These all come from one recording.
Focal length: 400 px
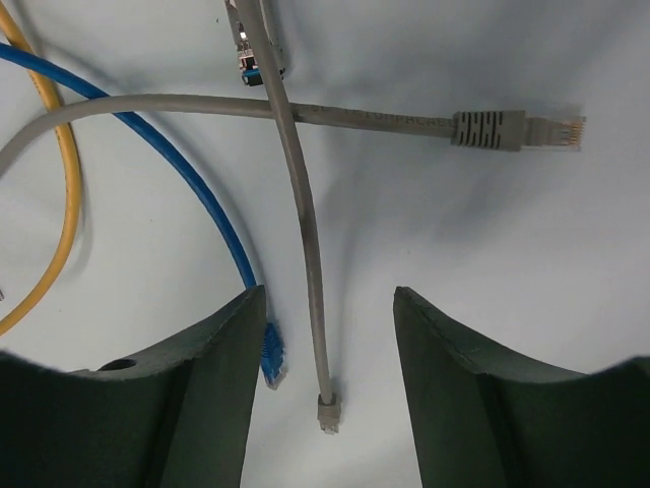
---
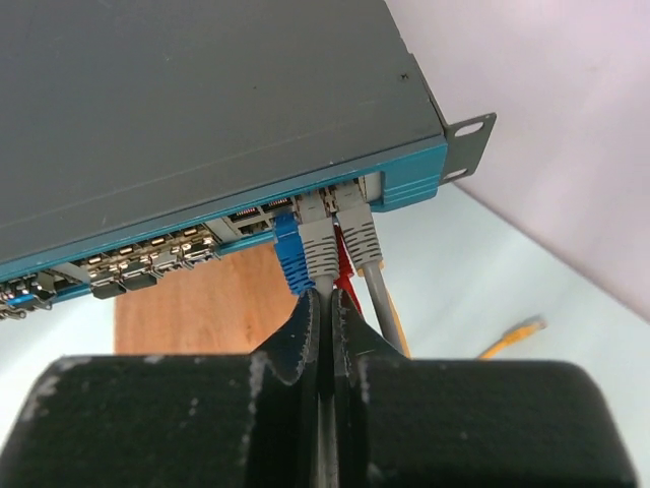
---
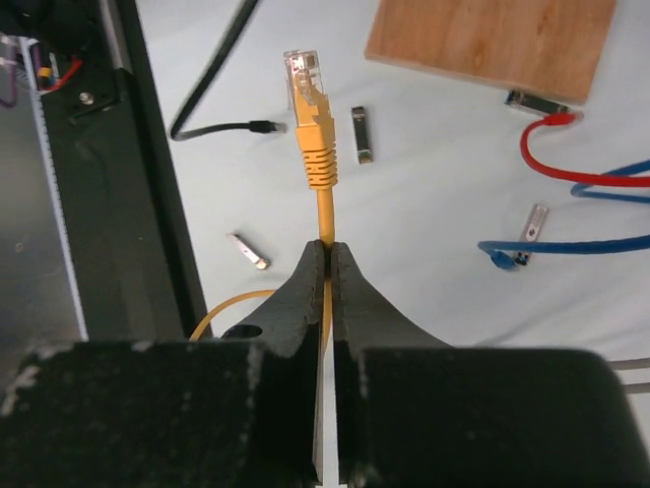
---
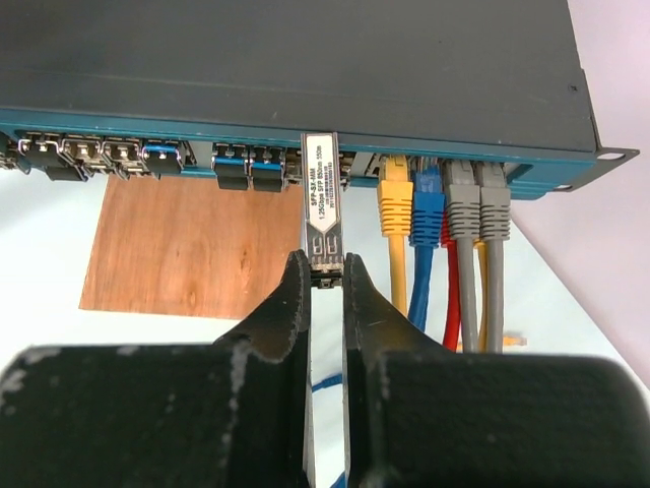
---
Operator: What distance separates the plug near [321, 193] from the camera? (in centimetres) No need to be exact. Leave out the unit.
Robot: 14
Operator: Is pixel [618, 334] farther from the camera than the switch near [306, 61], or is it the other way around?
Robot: pixel [618, 334]
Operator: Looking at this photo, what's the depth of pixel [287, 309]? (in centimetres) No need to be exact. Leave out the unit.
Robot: 9
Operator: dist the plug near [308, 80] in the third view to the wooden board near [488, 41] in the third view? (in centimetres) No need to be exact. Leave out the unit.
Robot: 35
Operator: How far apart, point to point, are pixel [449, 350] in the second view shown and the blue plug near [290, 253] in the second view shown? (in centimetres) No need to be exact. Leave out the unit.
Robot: 34
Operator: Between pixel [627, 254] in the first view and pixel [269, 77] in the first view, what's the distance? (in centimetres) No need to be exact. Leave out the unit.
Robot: 18
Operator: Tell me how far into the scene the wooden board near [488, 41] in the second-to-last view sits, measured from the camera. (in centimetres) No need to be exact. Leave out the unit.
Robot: 41
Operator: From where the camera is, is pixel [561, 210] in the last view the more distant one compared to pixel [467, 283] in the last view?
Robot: yep
